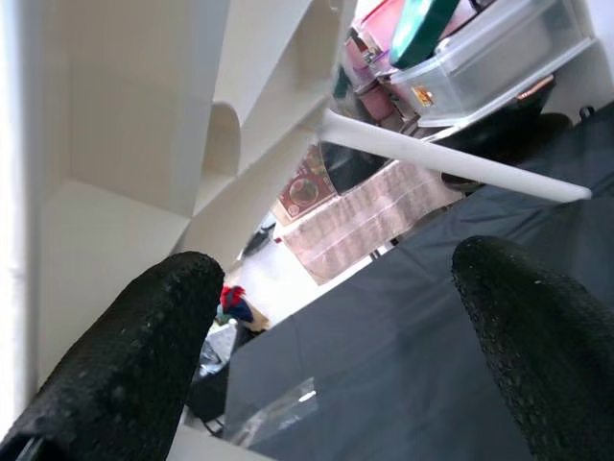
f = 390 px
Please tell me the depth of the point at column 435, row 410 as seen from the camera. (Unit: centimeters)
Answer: 36.9 cm.
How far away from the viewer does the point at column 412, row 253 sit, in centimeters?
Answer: 62.7 cm.
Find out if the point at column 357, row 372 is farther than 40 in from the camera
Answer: No.
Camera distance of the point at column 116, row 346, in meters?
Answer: 0.060 m.
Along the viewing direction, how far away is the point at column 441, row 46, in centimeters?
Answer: 71.8 cm.
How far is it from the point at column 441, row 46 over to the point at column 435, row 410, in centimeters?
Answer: 62.8 cm.
